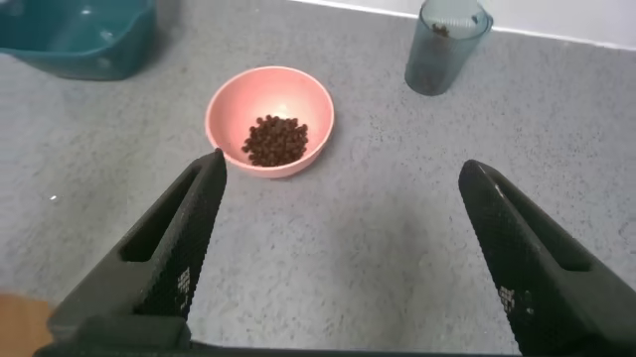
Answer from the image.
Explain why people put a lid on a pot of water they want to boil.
The lid traps heat, so the water boils sooner.
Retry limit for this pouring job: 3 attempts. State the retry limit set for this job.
3 attempts
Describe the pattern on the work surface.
Grey with fine speckles
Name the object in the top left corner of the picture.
A teal plastic container
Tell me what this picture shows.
A pink bowl holding small brown pellets sits on a grey speckled surface between two dark gripper fingers, with a teal container and a translucent cup near the top edge.
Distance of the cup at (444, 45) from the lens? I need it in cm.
39 cm
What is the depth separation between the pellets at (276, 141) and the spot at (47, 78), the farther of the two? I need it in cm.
7 cm
